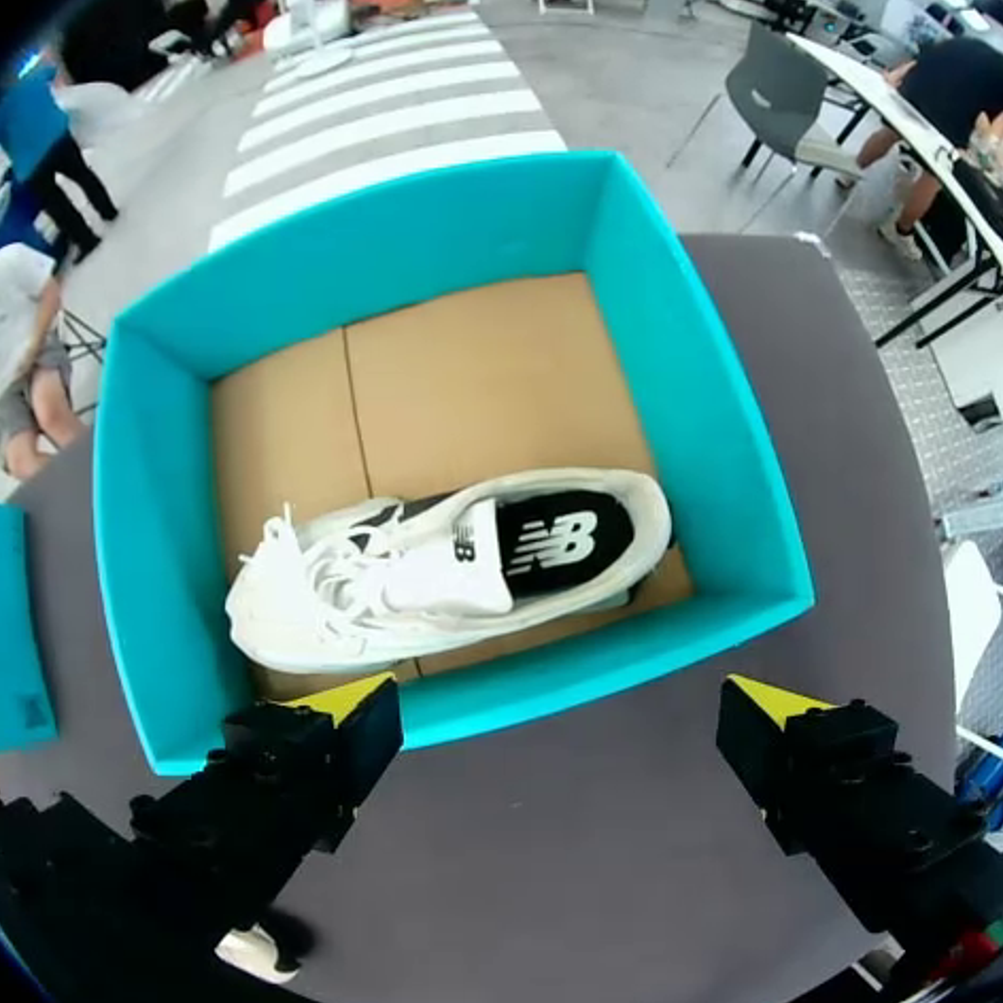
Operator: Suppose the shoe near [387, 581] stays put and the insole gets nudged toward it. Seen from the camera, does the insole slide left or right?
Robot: Left
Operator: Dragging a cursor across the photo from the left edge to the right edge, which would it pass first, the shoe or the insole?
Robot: The shoe
